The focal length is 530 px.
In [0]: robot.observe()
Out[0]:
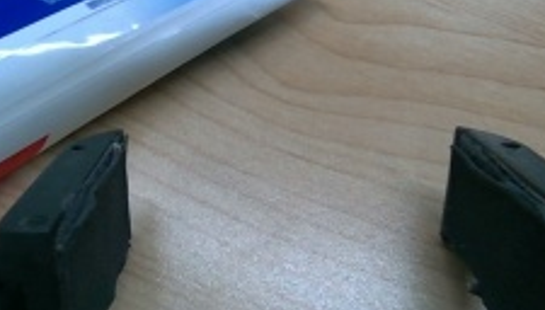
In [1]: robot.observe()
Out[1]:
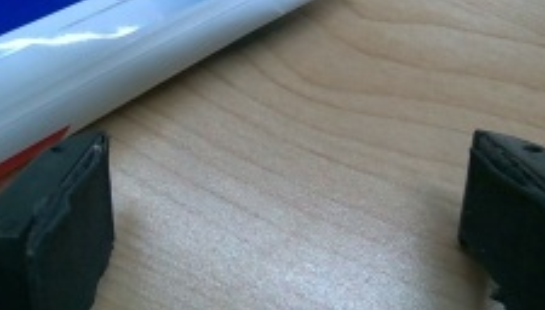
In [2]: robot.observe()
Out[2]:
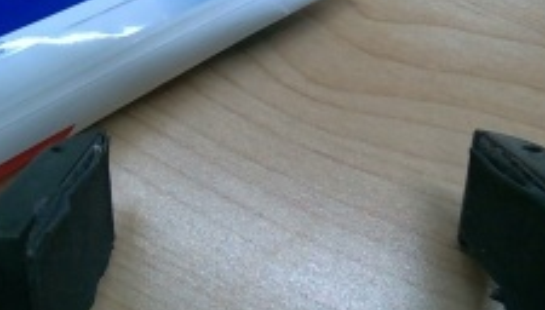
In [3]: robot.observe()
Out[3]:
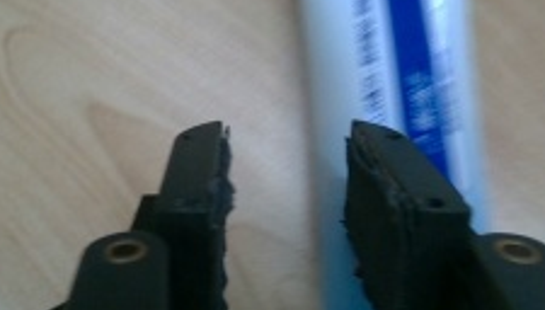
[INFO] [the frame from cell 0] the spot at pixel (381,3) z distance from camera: 14 cm
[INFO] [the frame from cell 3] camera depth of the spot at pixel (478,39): 16 cm
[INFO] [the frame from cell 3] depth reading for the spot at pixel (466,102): 15 cm
